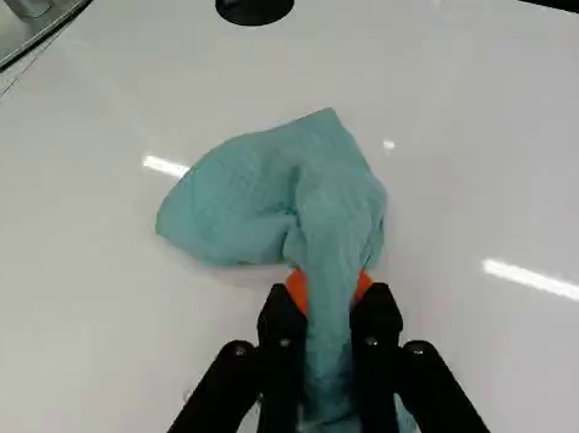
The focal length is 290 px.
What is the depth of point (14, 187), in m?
0.238
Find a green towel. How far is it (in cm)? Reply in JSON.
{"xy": [340, 209], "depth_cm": 15.1}
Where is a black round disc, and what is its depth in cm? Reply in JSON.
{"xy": [254, 1], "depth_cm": 32.9}
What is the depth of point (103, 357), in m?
0.188
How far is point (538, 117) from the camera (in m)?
0.265
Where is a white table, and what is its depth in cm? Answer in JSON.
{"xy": [535, 178], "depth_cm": 24.0}
